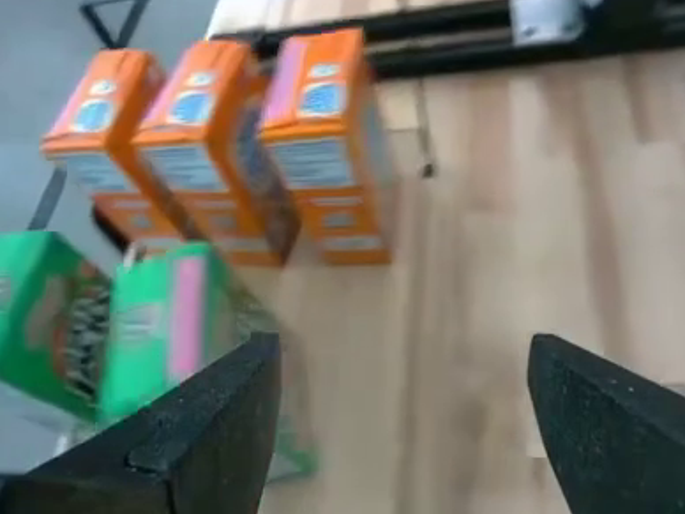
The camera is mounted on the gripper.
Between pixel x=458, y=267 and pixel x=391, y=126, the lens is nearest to pixel x=458, y=267.
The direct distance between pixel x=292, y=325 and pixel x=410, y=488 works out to 11.7 cm.
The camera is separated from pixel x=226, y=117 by 30.0 cm.
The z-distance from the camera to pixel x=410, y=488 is 32.6 cm.
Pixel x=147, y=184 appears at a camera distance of 33.2 cm.
